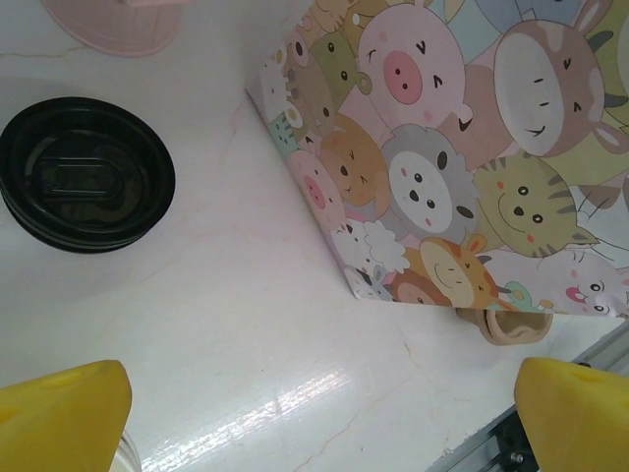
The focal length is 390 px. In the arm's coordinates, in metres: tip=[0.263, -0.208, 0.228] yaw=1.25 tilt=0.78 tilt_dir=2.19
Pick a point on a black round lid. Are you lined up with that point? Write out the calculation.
Black round lid: pixel (86, 177)
Where the gripper would land if it went straight down: (170, 325)
Gap right in the picture ~ -0.058 m
Gap up in the picture ~ 0.091 m
Picture right, in the arm's axes = (cos(yaw), sin(yaw)) = (cos(1.25), sin(1.25)) = (0.315, 0.949)
Picture up, in the arm's axes = (-sin(yaw), cos(yaw)) = (-0.949, 0.315)
Move = gap right * picture right + gap up * picture up = -0.058 * (0.315, 0.949) + 0.091 * (-0.949, 0.315) = (-0.105, -0.026) m
Goal = tip + move = (0.263, -0.208) + (-0.105, -0.026) = (0.158, -0.234) m
Distance to move = sqrt((-0.105)**2 + (-0.026)**2) = 0.108 m
Lined up (within 0.02 m)? 0.108 >= 0.02, so no
